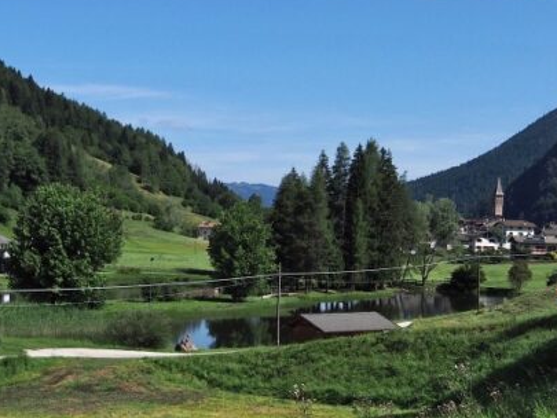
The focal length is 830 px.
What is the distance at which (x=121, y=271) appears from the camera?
351 cm

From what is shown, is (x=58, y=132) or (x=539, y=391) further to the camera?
(x=539, y=391)

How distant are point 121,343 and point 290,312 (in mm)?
932

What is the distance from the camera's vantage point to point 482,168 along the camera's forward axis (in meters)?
3.50

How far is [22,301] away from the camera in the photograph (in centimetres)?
352

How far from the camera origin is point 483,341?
6127mm

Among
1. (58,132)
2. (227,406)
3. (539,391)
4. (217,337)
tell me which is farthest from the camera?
(539,391)

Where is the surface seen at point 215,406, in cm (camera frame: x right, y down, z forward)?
(-37, 115, 480)

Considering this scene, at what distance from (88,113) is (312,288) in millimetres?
1151

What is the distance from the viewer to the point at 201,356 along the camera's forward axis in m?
4.08

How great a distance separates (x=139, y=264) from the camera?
3.50m

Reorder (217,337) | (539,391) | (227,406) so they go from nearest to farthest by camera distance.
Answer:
(217,337) → (227,406) → (539,391)

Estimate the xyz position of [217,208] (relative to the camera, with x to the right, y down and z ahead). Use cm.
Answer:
(-24, 0, 332)

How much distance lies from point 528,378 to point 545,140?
5.12 metres

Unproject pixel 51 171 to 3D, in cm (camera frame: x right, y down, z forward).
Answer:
(-83, -14, 309)

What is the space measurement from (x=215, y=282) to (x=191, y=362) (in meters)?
0.94

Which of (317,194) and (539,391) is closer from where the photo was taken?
(317,194)

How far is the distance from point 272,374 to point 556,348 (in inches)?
197

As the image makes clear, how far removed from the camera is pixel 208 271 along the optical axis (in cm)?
348

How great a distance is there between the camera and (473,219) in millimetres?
4142

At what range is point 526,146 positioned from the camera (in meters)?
3.53

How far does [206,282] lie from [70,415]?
1.37 metres
